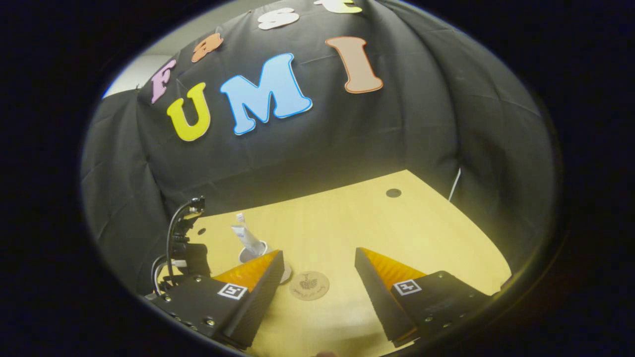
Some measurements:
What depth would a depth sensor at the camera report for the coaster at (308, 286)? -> Close to 25.3 centimeters.
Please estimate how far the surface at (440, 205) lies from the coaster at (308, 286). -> About 41.5 centimeters apart.
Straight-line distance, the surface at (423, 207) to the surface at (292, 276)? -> Estimated: 39.5 centimeters.
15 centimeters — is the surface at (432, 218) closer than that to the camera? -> no
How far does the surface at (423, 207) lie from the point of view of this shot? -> 37.8 centimeters from the camera.
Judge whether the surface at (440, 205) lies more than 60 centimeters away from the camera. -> no
